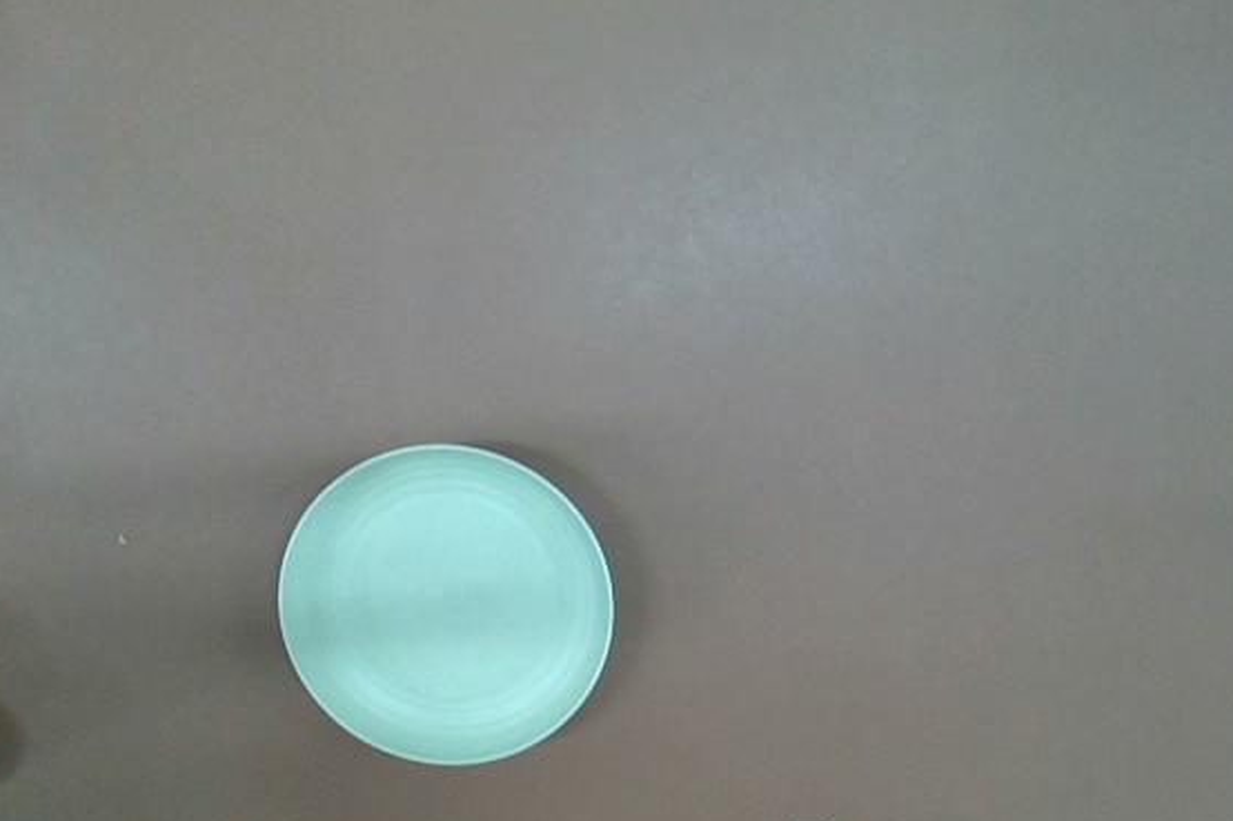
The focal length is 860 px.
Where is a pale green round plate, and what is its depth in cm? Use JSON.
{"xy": [444, 584], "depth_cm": 59.0}
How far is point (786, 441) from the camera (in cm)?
56.7
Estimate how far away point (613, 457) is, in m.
0.571
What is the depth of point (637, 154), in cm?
52.6
